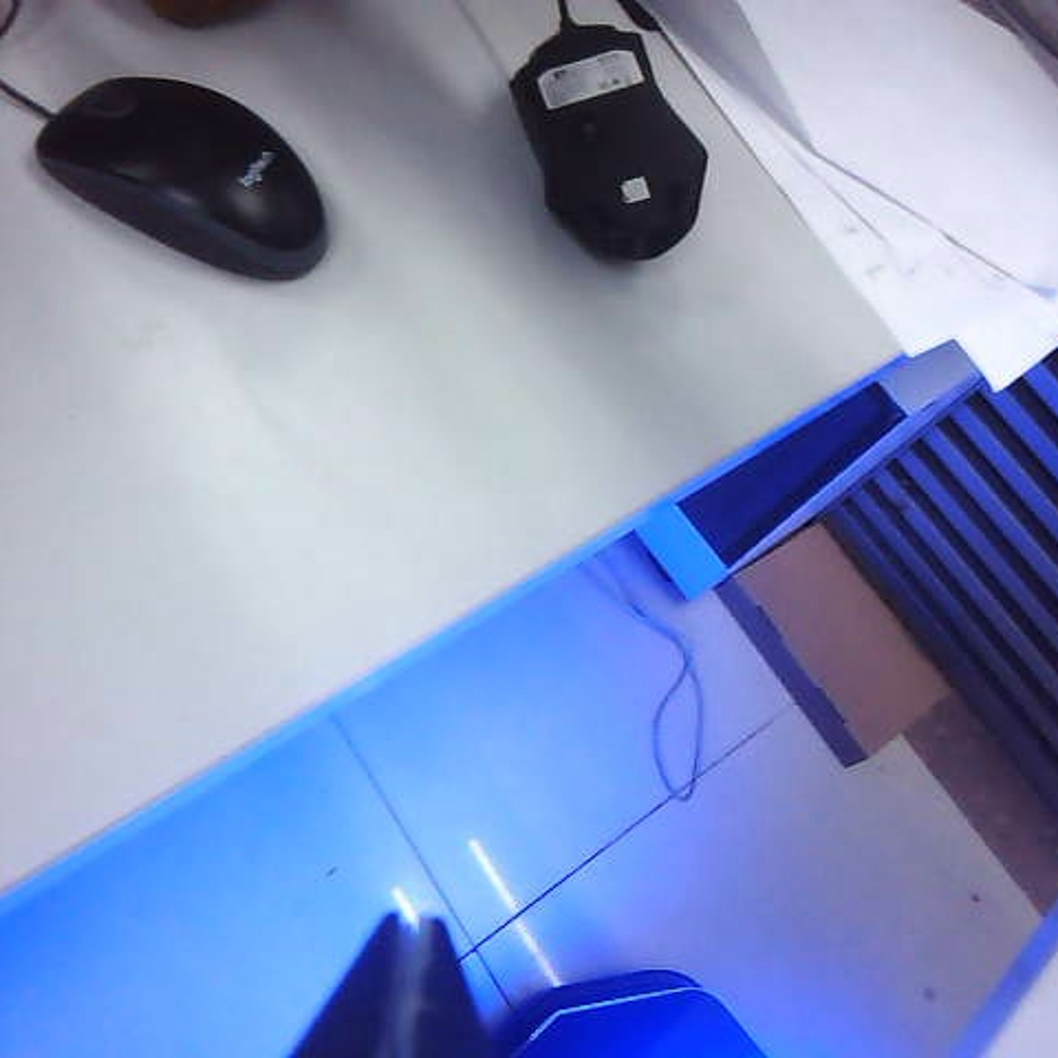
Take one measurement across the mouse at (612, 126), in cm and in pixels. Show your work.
True size ~ 6.2 cm
Endpoints: (540, 168), (664, 97)
Apparent size = sqrt((664 - 540)**2 + (168 - 97)**2) = 143 px
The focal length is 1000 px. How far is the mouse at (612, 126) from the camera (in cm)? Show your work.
Distance = focal length * true size / apparent size = 1000 * 6.2 / 143 = 43.4 cm
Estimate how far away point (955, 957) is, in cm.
118.4
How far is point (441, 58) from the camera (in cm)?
47.7
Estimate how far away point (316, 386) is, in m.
0.378
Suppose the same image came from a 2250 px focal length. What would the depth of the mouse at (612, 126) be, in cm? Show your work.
Distance = focal length * true size / apparent size = 2250 * 6.2 / 143 = 97.6 cm
